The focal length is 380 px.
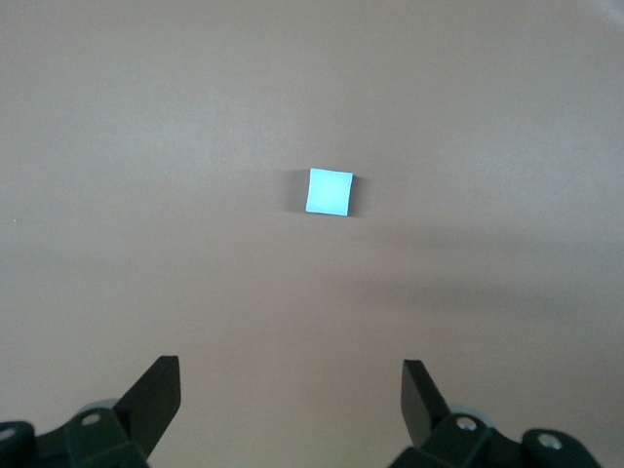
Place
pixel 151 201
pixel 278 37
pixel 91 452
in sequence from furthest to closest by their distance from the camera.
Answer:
pixel 151 201 > pixel 278 37 > pixel 91 452

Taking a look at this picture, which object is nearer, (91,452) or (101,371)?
(91,452)

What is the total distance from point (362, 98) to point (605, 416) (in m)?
0.661

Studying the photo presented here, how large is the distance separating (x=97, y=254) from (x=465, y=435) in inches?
25.87

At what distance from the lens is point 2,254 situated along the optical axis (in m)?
0.624

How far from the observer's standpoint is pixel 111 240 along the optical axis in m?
0.616

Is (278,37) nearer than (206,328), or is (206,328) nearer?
(278,37)

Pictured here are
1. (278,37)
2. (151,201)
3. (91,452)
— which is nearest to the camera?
(91,452)

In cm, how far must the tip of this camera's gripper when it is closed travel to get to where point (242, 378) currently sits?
52.1

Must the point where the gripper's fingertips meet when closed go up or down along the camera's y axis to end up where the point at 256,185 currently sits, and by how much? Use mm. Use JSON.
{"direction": "up", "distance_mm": 145}

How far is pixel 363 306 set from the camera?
0.620 metres

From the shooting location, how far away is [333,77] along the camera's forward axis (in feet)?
1.886

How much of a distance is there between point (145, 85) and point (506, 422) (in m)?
0.808

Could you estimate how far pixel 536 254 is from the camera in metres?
0.601

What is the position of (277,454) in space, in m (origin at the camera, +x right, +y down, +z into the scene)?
(-0.066, 0.380, 0.658)

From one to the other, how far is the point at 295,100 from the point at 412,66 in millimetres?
185

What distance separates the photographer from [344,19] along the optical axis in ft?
1.850

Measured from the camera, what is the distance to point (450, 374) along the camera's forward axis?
630 mm

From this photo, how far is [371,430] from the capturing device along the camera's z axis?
0.647m

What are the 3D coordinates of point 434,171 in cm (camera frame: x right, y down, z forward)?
(18.6, -10.5, 58.9)

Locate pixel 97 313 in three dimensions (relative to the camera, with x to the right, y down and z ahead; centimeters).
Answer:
(-36.8, 12.7, 63.3)

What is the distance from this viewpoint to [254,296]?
2.042 ft

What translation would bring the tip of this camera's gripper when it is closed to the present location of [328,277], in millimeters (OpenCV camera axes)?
(31, 1, 451)

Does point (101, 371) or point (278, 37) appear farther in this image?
point (101, 371)

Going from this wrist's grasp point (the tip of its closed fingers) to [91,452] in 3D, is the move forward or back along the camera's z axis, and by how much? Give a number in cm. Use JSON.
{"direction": "back", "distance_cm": 7.5}

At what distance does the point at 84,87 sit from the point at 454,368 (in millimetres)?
749

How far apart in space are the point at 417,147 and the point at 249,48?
300 mm
